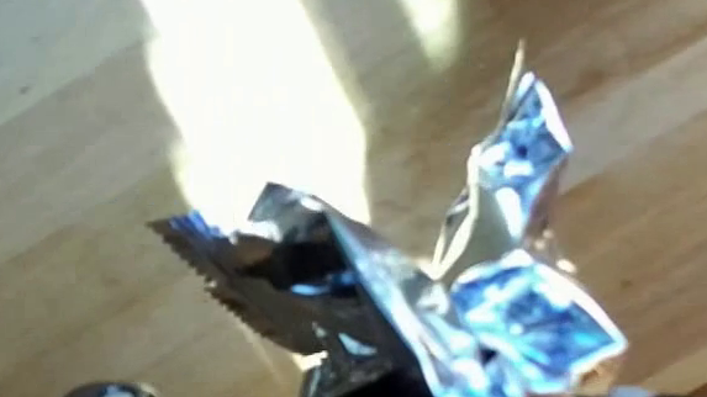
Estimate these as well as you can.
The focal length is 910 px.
I need to know: is pixel (436, 294) over 6 centimetres from the camera? Write 1 for yes and 0 for no.
1
How far does pixel (386, 89) lie from the point of view of this shot? Round it. Spell it out.
Thirty-three centimetres
How much further from the camera does pixel (702, 260) appear to be than pixel (297, 264)? Round it. Spell it out.
Twenty-seven centimetres
In terms of depth, which comes first from the camera: pixel (269, 135) or pixel (568, 333)?
Pixel (568, 333)
Determine the distance from pixel (185, 335) to pixel (386, 89). Round it. Spell it out.
Twelve centimetres
What is the distance between the camera and pixel (185, 335)? Round it. Spell it out.
Thirty-five centimetres
